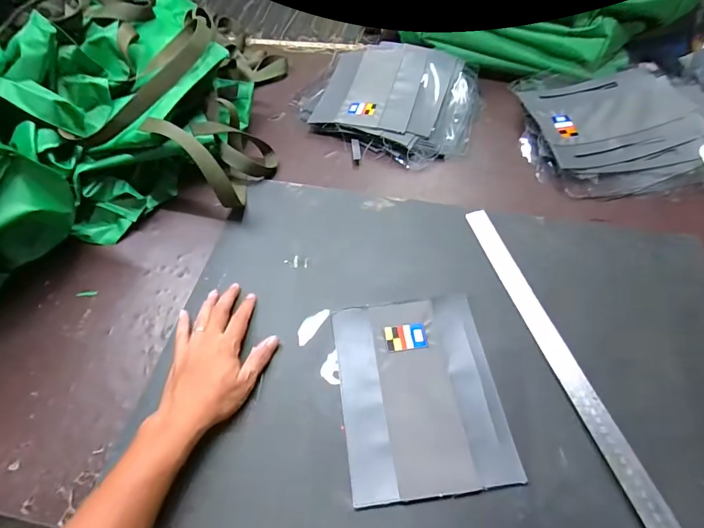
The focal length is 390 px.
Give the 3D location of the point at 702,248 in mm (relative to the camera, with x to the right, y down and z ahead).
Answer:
(486, -22, 545)

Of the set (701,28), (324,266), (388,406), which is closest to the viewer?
(388,406)

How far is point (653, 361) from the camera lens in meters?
0.460

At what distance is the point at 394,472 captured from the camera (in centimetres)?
40.4

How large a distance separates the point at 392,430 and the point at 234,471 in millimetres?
171

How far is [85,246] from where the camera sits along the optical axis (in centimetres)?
59.9

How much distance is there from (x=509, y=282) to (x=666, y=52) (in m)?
0.661

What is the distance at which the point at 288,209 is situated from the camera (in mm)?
605

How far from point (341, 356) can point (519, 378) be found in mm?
207

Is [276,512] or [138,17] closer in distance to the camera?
[276,512]

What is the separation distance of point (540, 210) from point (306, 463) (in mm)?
477

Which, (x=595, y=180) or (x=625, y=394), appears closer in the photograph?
(x=625, y=394)

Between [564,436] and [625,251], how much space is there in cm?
28.7

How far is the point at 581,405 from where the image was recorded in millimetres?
427

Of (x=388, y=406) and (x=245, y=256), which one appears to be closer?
(x=388, y=406)

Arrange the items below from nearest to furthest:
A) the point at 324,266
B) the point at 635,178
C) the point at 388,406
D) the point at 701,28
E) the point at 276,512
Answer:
the point at 276,512, the point at 388,406, the point at 324,266, the point at 635,178, the point at 701,28

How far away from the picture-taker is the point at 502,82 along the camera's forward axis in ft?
2.480

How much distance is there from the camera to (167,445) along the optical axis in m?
0.377

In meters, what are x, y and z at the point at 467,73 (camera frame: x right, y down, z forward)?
(0.220, -0.365, 0.752)

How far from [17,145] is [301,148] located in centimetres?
40.1

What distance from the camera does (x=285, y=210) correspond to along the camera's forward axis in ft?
1.983

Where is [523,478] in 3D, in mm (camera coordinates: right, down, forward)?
(172, 215, 394)

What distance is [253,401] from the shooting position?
1.481 ft
